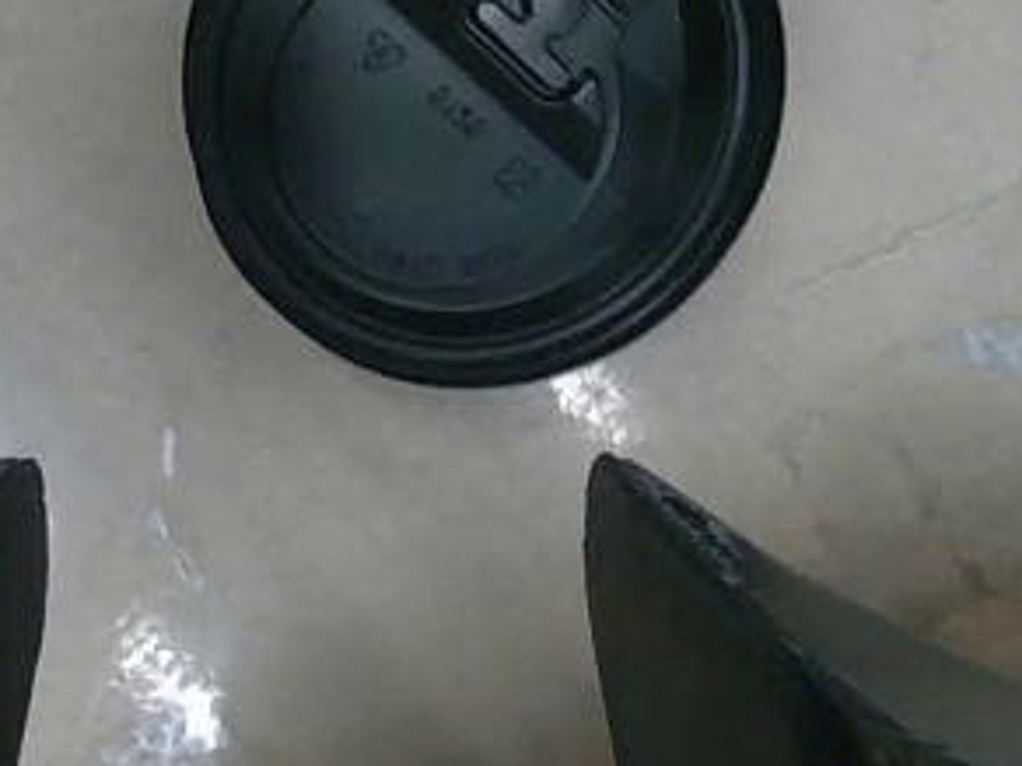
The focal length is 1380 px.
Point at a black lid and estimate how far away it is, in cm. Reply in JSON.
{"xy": [488, 64], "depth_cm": 21.9}
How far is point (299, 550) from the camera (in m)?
0.260
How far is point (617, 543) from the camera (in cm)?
13.1
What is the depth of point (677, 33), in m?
0.223
